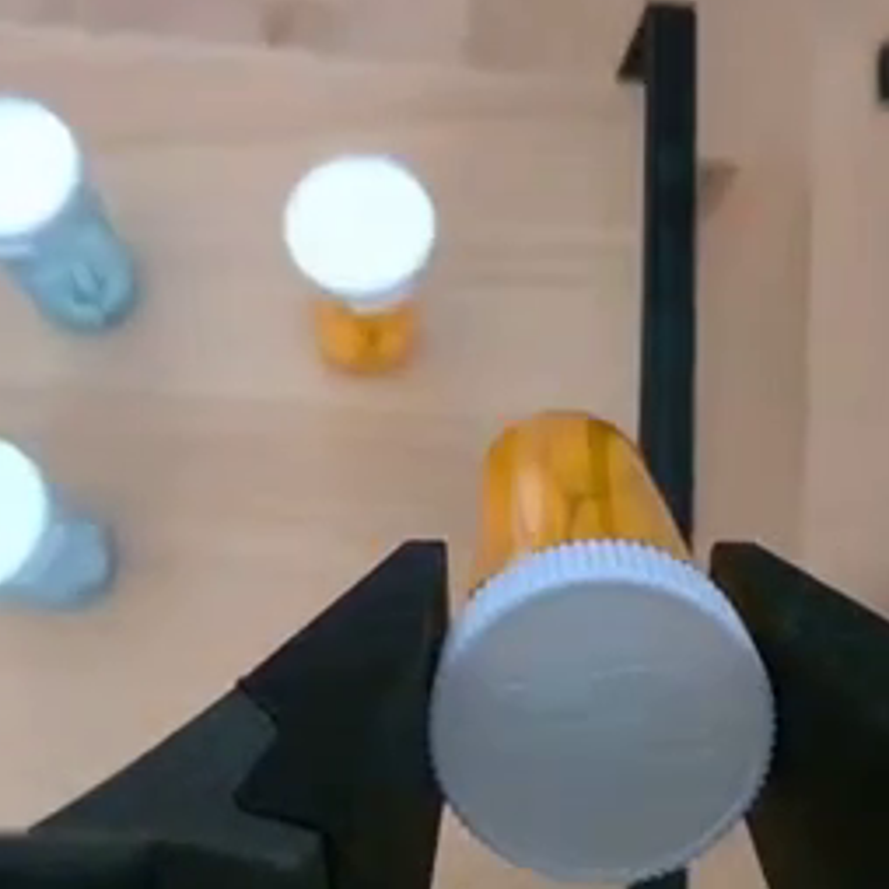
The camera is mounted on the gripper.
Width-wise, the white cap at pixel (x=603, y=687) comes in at 2.4 cm.
